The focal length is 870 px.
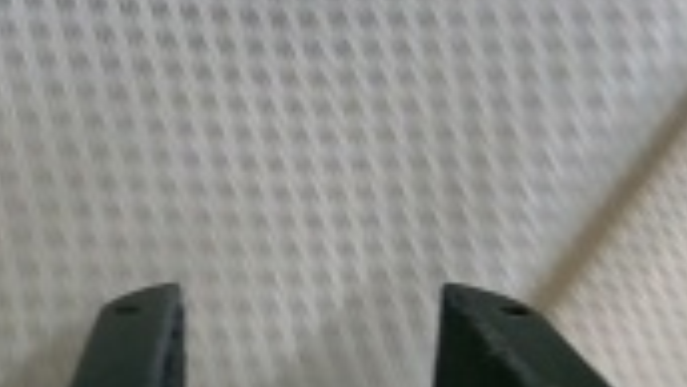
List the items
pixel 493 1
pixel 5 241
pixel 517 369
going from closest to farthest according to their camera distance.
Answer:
pixel 517 369
pixel 5 241
pixel 493 1

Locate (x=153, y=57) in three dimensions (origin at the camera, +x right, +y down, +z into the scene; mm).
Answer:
(-29, -20, 133)

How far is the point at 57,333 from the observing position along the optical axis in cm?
11.1

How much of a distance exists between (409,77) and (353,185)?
0.088ft

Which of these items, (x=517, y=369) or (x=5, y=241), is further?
(x=5, y=241)

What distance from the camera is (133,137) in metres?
0.12

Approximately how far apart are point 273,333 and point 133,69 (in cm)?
4.6

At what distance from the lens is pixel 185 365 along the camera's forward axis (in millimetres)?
108

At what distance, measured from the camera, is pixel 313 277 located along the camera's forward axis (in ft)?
0.40

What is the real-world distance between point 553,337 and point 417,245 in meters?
0.04

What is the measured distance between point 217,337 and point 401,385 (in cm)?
2.6

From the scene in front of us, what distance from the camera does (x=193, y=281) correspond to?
0.12m

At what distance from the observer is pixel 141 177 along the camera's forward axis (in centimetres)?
12.2

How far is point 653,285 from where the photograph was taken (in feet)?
0.53

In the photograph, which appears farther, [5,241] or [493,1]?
[493,1]

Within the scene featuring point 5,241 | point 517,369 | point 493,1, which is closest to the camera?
point 517,369

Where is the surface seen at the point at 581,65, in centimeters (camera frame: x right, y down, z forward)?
(4.1, -2.2, 16.4)

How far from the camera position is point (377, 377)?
118 millimetres

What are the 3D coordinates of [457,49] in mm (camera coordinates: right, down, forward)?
(19, -24, 157)

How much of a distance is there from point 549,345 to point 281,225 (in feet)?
0.16

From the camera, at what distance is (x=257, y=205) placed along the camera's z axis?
125 millimetres

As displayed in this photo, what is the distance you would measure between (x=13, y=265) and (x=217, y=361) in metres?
0.03
